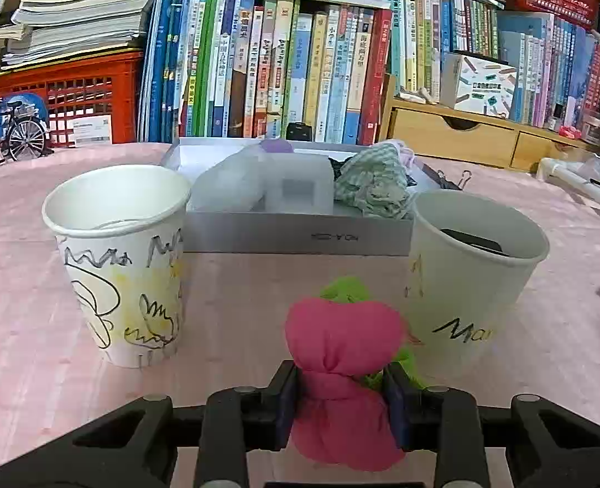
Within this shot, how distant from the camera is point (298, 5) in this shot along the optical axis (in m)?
0.54

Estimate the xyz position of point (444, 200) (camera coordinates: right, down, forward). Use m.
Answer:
(0.080, -0.025, 0.220)

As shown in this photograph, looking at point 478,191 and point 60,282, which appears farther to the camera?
point 478,191

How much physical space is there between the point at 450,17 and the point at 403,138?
9.60 inches

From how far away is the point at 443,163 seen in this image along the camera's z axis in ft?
2.01

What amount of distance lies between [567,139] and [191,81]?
66.2 cm

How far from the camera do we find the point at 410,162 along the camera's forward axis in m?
0.49

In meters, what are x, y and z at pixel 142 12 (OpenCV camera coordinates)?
(-0.212, -0.302, 0.451)

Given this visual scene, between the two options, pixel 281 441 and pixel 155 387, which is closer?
pixel 281 441

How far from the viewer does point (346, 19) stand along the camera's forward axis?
556 millimetres

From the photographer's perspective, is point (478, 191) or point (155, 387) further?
point (478, 191)

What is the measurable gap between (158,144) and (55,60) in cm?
19.8

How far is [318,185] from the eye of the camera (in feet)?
1.17

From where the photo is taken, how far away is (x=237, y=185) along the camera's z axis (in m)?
0.32

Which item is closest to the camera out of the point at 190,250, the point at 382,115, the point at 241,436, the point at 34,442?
the point at 241,436

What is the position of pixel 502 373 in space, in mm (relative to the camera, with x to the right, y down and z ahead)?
(121, 78, 218)

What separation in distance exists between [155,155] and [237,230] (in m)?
0.27

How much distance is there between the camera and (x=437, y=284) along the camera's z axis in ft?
0.62

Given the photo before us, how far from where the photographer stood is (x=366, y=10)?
0.55 metres

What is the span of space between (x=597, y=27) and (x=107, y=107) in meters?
0.97

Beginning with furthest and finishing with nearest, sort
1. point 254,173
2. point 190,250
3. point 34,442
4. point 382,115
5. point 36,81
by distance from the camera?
point 382,115, point 36,81, point 254,173, point 190,250, point 34,442

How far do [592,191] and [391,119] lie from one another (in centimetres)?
33.9

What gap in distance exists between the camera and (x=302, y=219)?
11.89 inches
